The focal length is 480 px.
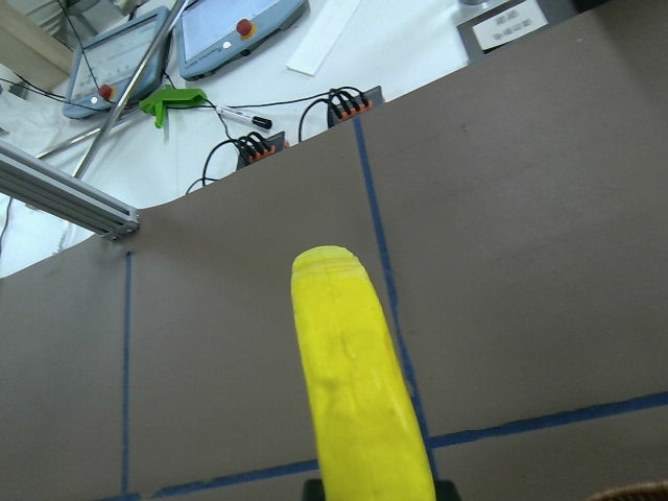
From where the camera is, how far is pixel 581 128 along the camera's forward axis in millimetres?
485

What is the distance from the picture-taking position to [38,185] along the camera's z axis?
0.59 m

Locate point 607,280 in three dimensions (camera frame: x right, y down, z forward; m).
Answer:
(0.243, 0.028, 0.429)

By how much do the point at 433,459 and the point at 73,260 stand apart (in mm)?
690

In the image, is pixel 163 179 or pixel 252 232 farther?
pixel 163 179

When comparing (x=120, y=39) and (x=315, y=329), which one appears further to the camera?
(x=120, y=39)

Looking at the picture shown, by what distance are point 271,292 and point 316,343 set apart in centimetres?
48.3

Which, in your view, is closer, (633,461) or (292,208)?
(633,461)

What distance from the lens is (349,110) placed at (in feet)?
2.35

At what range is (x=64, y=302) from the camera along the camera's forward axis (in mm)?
810

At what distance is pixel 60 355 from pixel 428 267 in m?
0.61

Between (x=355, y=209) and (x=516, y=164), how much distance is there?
18.8 cm

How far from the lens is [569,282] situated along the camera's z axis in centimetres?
44.4

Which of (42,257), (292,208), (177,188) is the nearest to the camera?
(292,208)

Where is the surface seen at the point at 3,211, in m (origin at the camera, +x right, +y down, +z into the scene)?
(-0.850, -0.096, 1.232)

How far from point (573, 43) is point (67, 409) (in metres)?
0.83

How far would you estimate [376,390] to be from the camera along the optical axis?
120mm

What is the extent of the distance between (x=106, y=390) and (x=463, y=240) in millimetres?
541

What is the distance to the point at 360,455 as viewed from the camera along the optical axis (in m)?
0.11

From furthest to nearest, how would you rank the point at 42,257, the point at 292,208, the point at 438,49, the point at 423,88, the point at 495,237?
the point at 42,257, the point at 438,49, the point at 292,208, the point at 423,88, the point at 495,237

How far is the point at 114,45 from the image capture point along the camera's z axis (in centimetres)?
116.6

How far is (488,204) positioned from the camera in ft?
1.66

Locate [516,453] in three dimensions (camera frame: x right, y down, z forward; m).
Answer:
(0.157, 0.178, 0.420)
